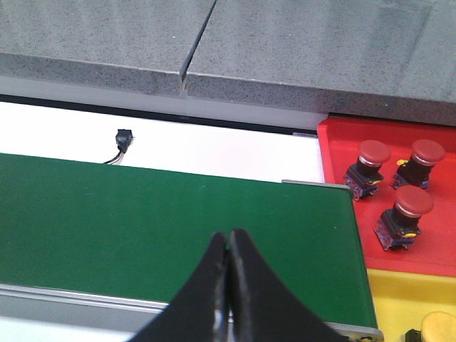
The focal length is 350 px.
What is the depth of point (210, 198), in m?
0.368
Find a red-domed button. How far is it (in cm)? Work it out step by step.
Position in the image: (414, 201)
Edge pixels: (396, 201), (432, 201)
Apparent span = 432 - 396 = 36 px
Physical span: about 3.6 cm
Depth = focal length * physical span / apparent span = 350 * 3.6 / 36 = 35.0 cm
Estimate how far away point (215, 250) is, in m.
0.097
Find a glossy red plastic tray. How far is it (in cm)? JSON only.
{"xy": [431, 256], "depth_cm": 40.9}
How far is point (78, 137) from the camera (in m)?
0.532
